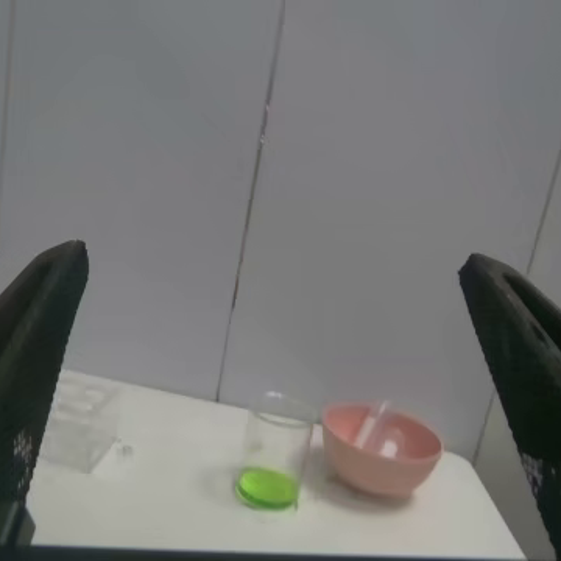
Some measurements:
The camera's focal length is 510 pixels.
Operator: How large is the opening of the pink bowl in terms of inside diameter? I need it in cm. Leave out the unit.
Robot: 14
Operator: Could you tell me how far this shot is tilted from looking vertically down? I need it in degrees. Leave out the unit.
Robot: 80
